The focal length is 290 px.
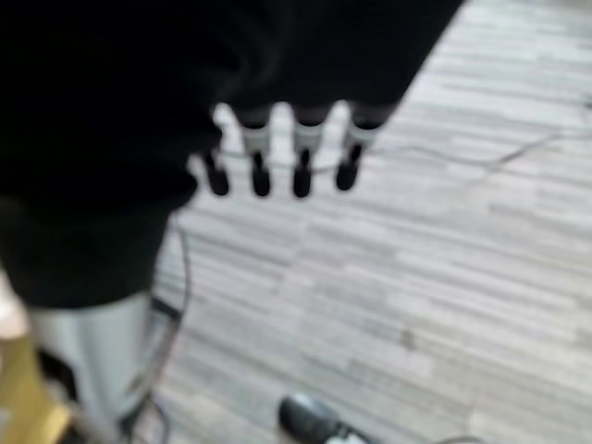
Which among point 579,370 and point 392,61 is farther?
point 579,370

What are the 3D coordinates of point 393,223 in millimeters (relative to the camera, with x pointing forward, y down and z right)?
(714, -29, 272)

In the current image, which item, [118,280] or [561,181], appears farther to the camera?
[561,181]

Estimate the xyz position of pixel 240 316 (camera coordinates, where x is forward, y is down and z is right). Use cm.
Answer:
(64.1, 18.0, -9.3)

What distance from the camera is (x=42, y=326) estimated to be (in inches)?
2.90

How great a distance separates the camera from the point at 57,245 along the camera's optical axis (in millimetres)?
63

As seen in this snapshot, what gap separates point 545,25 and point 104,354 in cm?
163.1

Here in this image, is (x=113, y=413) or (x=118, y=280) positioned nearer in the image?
(x=118, y=280)

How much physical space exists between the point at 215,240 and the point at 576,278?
0.793 meters

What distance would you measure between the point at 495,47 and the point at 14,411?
1632mm

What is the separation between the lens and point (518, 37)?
104.0 centimetres

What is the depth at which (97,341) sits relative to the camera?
0.263ft

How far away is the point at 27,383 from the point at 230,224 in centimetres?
50.5

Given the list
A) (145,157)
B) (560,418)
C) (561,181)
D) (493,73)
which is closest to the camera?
(145,157)

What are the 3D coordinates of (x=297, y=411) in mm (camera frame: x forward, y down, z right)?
(514, 309, 26)

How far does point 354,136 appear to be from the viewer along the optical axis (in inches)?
5.00

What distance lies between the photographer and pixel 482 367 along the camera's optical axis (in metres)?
0.530

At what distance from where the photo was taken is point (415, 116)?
900mm

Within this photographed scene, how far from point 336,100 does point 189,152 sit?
0.053 meters

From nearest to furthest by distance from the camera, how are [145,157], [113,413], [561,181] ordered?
[145,157] → [113,413] → [561,181]

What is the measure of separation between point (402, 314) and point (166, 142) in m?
0.628

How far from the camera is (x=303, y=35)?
0.231 feet

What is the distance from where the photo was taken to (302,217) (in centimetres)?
75.9
